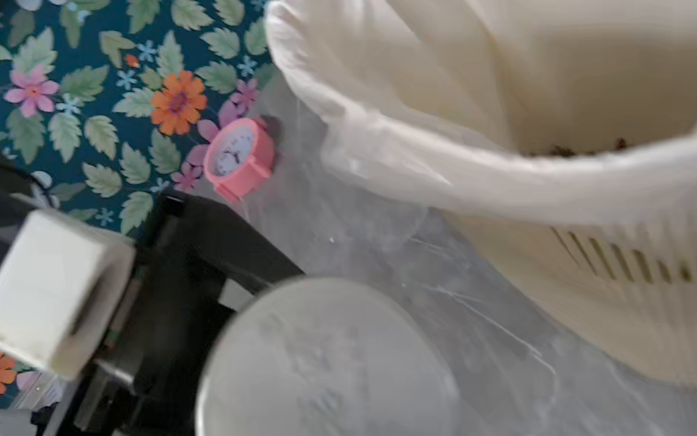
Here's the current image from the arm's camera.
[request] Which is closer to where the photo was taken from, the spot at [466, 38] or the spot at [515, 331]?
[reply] spot at [466, 38]
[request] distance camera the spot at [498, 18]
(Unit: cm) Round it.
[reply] 36
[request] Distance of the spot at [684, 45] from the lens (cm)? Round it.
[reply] 36
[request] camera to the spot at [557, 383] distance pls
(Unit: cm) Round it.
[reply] 42
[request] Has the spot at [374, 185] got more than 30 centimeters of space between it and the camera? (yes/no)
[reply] no
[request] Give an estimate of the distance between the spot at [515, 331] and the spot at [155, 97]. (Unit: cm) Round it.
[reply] 60
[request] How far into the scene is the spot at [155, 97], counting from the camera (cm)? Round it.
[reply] 74
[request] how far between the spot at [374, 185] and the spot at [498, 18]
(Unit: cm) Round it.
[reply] 21
